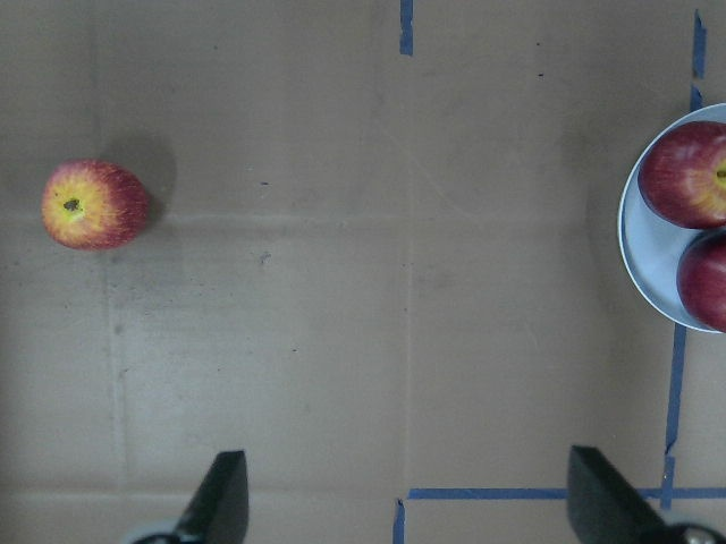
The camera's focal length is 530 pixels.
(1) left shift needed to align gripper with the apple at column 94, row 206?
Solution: yes
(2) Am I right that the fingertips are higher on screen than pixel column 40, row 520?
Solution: yes
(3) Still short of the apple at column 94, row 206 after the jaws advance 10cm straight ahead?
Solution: yes
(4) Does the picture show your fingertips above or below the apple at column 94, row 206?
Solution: below
